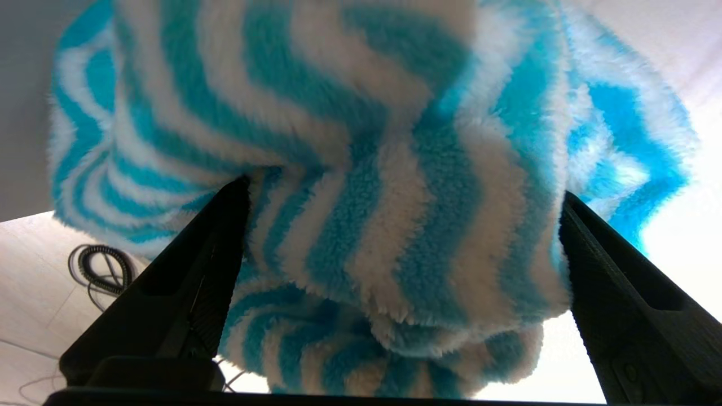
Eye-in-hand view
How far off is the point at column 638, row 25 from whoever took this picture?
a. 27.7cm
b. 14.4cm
b
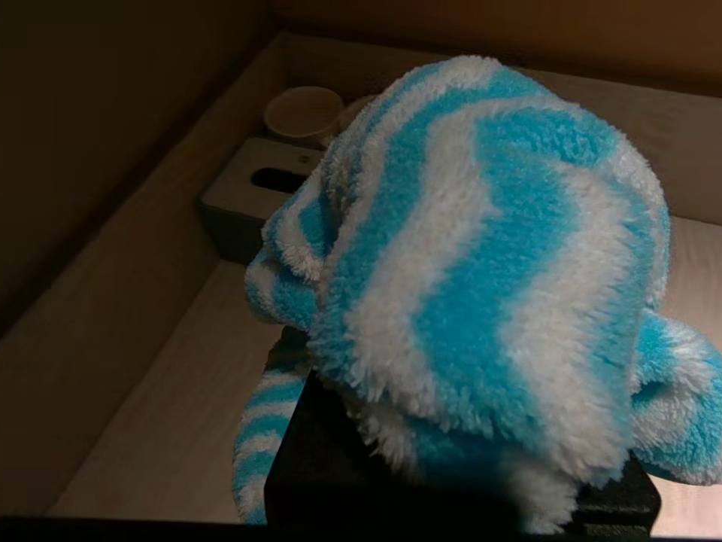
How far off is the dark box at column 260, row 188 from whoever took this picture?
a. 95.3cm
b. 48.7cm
b
